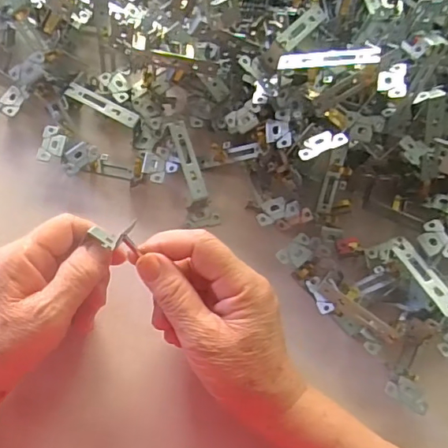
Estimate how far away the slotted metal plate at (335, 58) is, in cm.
33.5
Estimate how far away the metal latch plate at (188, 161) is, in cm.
39.0
